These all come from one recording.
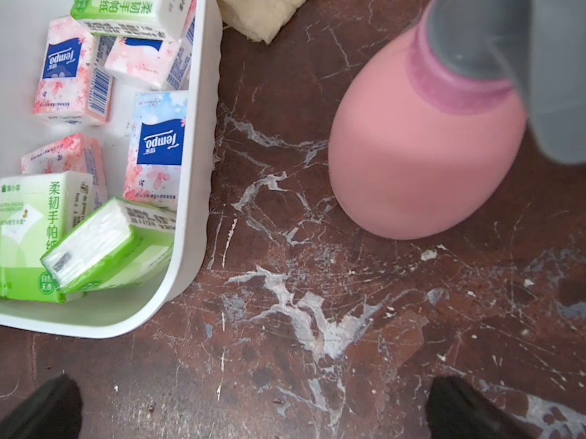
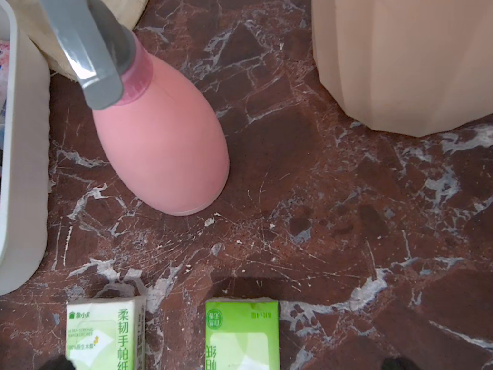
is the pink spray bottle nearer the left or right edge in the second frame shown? left
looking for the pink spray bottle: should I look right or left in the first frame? right
